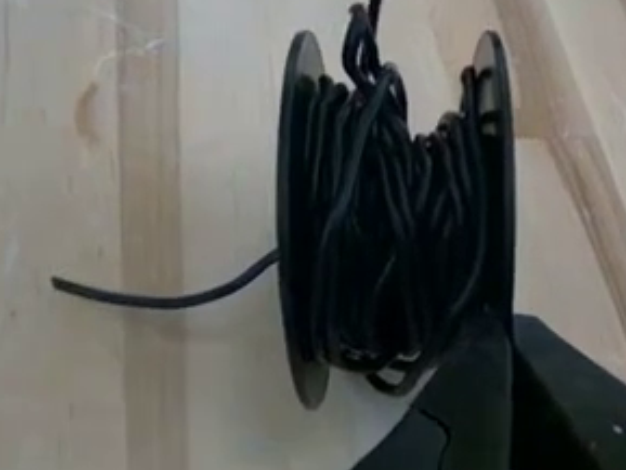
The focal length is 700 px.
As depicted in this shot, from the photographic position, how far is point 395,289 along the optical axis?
0.386ft

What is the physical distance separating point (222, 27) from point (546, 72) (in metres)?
0.10

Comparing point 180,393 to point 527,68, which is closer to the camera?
point 180,393

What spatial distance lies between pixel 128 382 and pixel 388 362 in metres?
0.05

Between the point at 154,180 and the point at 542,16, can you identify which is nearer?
the point at 154,180

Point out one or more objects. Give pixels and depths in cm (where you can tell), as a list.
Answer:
- spool (393, 219): 11.7 cm
- cords (386, 174)

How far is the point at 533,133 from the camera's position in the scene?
195mm

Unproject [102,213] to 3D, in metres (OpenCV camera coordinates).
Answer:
(-0.045, -0.005, 0.162)

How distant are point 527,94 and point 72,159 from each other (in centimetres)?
12.4

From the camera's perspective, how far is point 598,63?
0.21 meters

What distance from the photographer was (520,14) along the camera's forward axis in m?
0.22

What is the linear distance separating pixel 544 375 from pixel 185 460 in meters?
0.09

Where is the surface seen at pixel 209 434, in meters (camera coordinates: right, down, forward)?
(-0.020, 0.039, 0.143)

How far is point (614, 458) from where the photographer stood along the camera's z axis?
59mm

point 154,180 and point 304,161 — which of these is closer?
point 304,161

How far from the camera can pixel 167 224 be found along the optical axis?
16.4cm

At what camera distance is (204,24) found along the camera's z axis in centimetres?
19.3

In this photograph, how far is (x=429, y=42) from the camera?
204 mm
